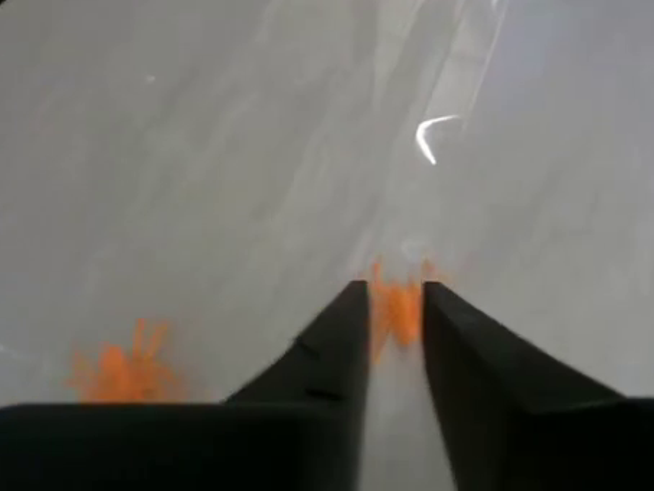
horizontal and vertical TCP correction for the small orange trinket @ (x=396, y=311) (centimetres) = 0.0 to the left; 1.4 down
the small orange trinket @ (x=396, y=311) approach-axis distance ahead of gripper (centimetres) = 2.3
